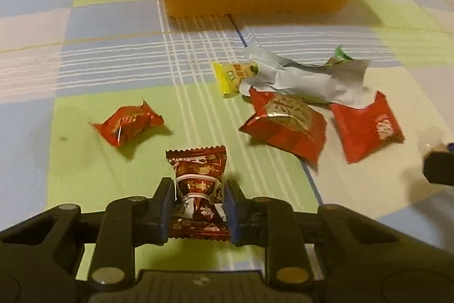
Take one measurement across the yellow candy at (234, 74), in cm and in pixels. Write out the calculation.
True size ~ 2.8 cm
Edge pixels: (234, 62), (234, 96)
Apparent size = 96 - 62 = 34 px
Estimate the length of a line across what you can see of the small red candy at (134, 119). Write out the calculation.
True size ~ 4.0 cm
Edge pixels: (101, 136), (153, 110)
Apparent size = sqrt((153 - 101)**2 + (136 - 110)**2) = 58 px
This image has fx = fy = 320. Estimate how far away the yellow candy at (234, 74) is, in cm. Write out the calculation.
Depth = focal length * true size / apparent size = 320 * 2.8 / 34 = 26.4 cm
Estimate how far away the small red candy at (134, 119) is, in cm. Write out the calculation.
Depth = focal length * true size / apparent size = 320 * 4.0 / 58 = 22.1 cm
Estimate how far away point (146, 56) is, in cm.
27.7
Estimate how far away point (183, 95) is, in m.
0.25
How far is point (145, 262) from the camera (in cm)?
15.9
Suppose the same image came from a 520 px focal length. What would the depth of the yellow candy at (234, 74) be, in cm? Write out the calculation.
Depth = focal length * true size / apparent size = 520 * 2.8 / 34 = 42.8 cm
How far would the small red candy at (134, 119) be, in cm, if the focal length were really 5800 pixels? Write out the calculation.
Depth = focal length * true size / apparent size = 5800 * 4.0 / 58 = 400.0 cm
